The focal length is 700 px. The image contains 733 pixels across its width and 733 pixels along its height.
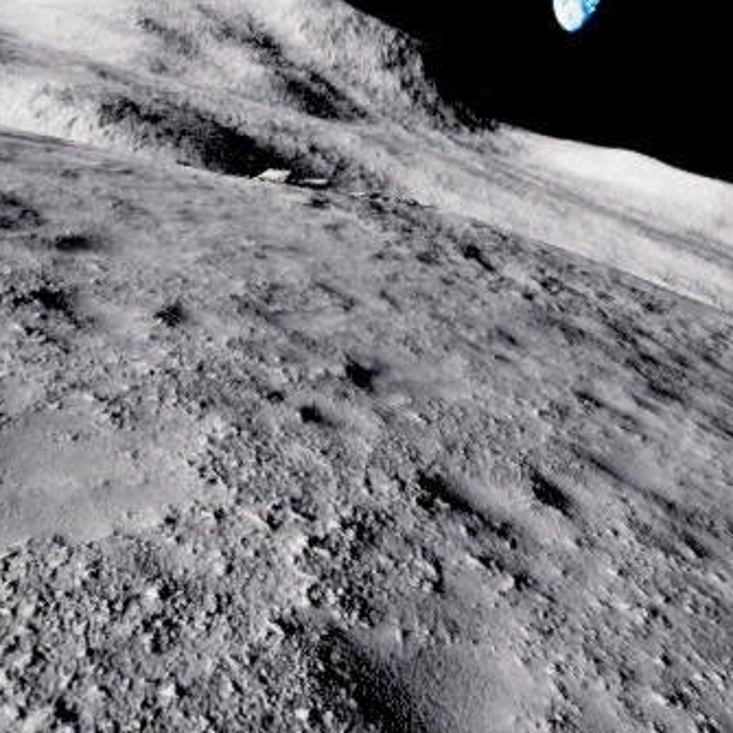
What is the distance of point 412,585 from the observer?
3757 millimetres

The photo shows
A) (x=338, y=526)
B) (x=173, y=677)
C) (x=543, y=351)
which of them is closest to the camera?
(x=173, y=677)

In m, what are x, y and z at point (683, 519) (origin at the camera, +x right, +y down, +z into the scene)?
(2.73, 1.32, 5.58)

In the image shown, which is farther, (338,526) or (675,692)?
(338,526)

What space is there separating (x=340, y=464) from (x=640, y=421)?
4.64 meters

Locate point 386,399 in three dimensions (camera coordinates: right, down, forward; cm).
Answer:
(22, 33, 661)

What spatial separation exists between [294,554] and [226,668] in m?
0.94

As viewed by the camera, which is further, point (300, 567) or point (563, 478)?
point (563, 478)

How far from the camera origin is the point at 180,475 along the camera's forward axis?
14.4ft

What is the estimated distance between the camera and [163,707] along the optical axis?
8.75ft

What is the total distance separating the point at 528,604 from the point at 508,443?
2.60m

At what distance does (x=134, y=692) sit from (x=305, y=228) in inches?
504

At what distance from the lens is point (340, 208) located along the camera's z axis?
1990cm

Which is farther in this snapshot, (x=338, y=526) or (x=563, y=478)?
(x=563, y=478)

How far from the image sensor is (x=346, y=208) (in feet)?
66.8

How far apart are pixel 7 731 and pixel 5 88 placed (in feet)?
322

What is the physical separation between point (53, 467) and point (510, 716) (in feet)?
9.33

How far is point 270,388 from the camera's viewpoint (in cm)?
615

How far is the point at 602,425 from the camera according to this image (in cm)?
753

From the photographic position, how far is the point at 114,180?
45.7 ft

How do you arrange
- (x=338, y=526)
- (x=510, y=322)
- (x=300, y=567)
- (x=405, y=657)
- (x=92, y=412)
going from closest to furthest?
(x=405, y=657) → (x=300, y=567) → (x=338, y=526) → (x=92, y=412) → (x=510, y=322)

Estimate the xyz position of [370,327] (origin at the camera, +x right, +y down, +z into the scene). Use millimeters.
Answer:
(109, -460, 8936)

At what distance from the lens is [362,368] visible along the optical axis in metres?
7.29
